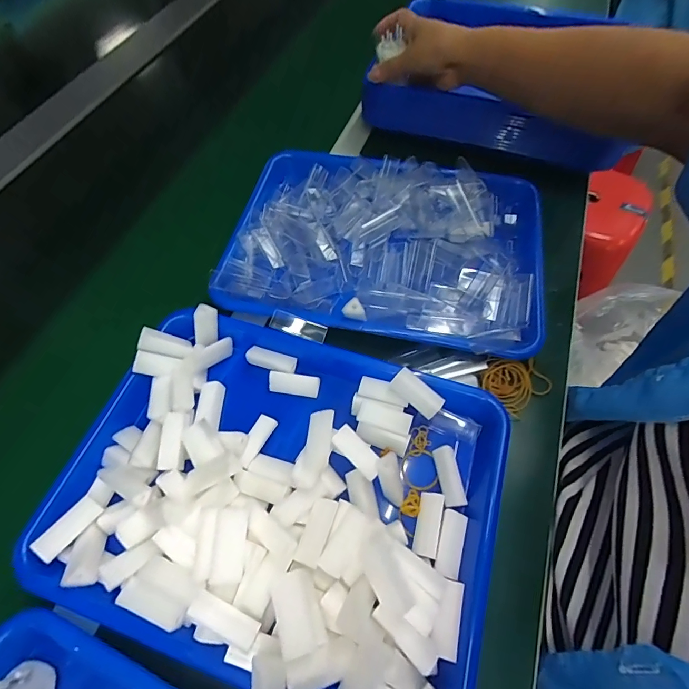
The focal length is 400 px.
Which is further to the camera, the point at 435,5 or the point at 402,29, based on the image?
the point at 435,5

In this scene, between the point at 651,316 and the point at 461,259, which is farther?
the point at 651,316

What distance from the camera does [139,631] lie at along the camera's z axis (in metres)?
0.263

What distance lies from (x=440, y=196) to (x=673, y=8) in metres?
1.144

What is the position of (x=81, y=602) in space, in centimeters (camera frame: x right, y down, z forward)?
(-18.2, 17.9, 27.6)

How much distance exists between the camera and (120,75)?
1.318m

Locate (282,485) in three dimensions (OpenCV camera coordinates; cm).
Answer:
(-4.9, 11.1, 31.5)

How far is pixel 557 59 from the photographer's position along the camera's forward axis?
39.1 centimetres

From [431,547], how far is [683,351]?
237 millimetres

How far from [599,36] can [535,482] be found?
1.408ft

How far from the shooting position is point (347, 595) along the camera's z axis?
27.5 centimetres

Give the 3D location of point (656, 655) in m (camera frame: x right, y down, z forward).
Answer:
(0.149, 0.149, 0.192)

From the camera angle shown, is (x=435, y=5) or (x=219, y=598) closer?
(x=219, y=598)

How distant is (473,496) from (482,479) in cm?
1.8

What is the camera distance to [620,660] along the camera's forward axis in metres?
0.209

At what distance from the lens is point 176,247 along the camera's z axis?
1.511 metres

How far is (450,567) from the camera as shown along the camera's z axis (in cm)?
29.1

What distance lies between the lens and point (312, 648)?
0.247m

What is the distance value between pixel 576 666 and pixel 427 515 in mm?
119

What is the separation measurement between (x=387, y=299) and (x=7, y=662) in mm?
398

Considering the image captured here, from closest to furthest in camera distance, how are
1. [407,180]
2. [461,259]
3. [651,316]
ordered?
1. [461,259]
2. [407,180]
3. [651,316]

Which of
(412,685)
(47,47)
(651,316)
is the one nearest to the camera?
(412,685)

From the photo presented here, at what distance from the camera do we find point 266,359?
1.224ft
